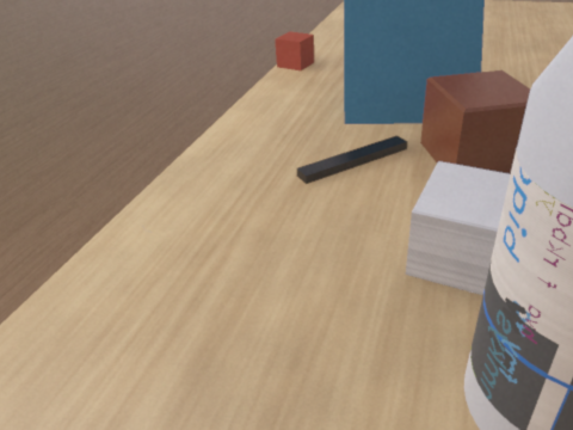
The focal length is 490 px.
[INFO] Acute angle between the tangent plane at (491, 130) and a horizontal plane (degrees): 90 degrees
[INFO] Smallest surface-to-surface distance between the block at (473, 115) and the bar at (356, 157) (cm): 1.0 centimeters
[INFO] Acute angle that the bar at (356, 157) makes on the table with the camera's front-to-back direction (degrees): 64 degrees
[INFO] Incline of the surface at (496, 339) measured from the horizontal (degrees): 90 degrees
